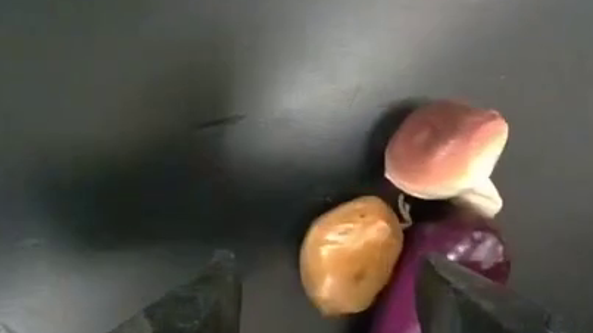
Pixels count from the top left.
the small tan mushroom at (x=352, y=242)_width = 0.028 m
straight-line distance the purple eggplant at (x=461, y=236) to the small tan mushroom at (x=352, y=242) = 0.027 m
